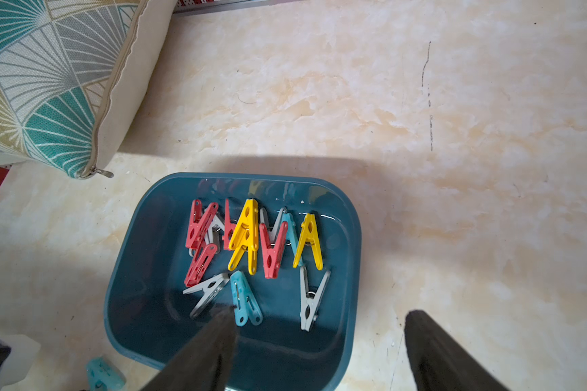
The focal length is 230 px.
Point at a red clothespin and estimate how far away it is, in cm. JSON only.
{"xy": [204, 253], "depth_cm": 26.4}
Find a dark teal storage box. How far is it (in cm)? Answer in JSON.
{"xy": [291, 364], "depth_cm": 21.3}
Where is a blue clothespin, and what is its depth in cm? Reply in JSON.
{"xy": [105, 378], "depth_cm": 26.4}
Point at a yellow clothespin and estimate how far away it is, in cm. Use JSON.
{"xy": [309, 235], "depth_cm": 24.1}
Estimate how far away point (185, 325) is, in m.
0.256
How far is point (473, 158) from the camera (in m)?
0.240
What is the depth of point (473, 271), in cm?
21.1
